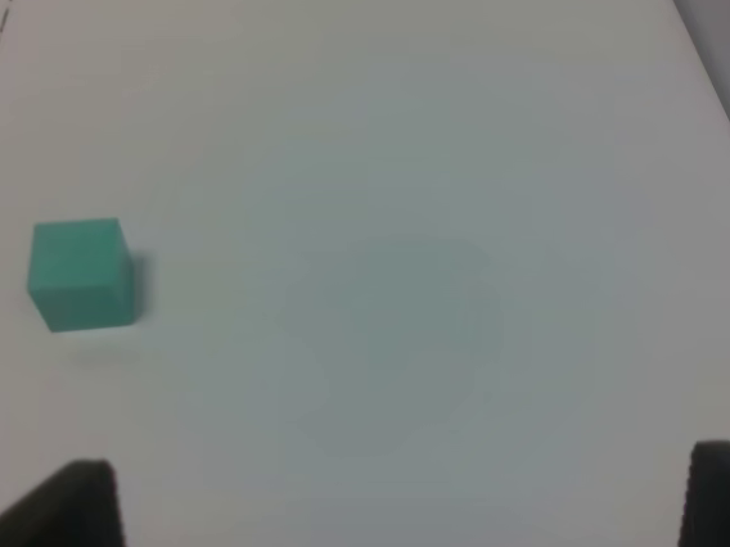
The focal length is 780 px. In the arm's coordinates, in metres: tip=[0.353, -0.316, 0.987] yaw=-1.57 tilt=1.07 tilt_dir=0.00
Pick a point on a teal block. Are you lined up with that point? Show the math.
Teal block: at (80, 274)
Spot straight below the gripper: below the image
Error right in the image ~ -0.132 m
Error up in the image ~ 0.195 m
Image right, in the arm's axes = (cos(yaw), sin(yaw)) = (cos(-1.57), sin(-1.57)) = (0.001, -1.000)
Image up, in the arm's axes = (-sin(yaw), cos(yaw)) = (1.000, 0.001)
Move = error right * image right + error up * image up = -0.132 * (0.001, -1.000) + 0.195 * (1.000, 0.001) = (0.195, 0.132) m
Goal = tip + move = (0.353, -0.316) + (0.195, 0.132) = (0.548, -0.184) m
Length of the move = sqrt(0.195**2 + 0.132**2) = 0.235 m
Lined up (within 0.02 m)? 0.235 >= 0.02, so no
